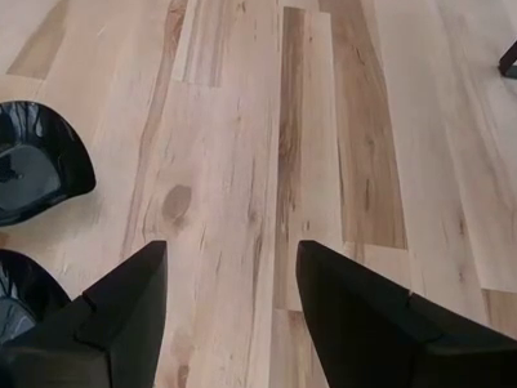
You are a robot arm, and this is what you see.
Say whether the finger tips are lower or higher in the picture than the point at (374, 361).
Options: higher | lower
higher
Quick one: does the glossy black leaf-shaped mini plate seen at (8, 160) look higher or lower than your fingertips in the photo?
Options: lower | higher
higher
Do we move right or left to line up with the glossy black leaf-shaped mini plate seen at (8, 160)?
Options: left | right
left
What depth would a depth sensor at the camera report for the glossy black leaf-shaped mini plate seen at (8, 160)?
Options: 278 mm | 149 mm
278 mm
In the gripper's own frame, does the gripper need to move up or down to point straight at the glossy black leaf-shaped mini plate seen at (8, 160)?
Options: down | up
down
